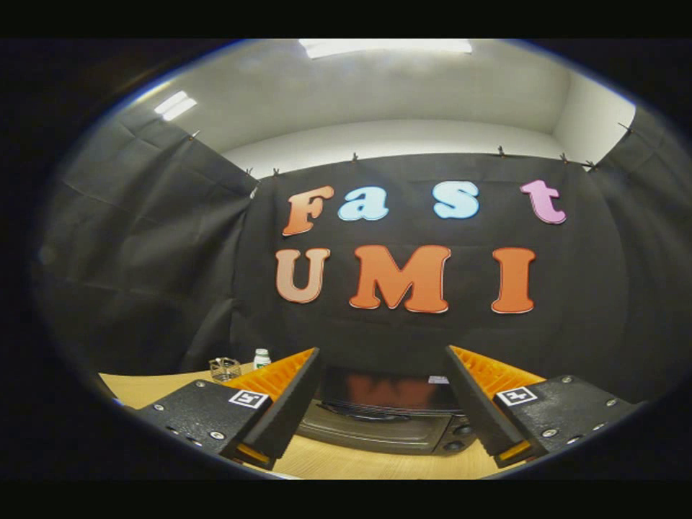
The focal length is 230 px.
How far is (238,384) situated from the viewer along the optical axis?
0.297ft

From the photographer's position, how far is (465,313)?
0.660m

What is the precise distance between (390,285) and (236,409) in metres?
0.736

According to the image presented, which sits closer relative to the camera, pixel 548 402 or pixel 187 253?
pixel 548 402

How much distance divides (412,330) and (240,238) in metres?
0.958

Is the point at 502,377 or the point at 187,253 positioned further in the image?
the point at 187,253

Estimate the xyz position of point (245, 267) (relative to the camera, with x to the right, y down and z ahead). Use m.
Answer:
(-0.499, 0.039, 1.068)

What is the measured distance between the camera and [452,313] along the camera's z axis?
67.3cm

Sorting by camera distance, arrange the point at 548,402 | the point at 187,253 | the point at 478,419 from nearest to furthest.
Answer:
the point at 548,402 < the point at 478,419 < the point at 187,253

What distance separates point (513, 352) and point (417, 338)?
1.151 feet

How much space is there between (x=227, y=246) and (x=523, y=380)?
1232mm

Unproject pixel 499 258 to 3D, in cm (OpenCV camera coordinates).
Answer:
(49.2, -0.7, 63.5)

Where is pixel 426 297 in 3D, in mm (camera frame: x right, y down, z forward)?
(260, 143, 719)

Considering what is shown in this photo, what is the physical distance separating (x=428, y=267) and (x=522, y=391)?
2.318 feet

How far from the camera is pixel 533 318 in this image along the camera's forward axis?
552 millimetres

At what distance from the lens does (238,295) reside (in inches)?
41.43

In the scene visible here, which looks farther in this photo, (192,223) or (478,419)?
(192,223)

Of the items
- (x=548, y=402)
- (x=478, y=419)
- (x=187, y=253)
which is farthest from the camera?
(x=187, y=253)

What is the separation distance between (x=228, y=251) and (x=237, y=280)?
173 millimetres

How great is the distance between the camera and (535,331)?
545mm

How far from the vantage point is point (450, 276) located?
2.304ft

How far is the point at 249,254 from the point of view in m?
1.074

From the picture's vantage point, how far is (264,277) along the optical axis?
1.022m
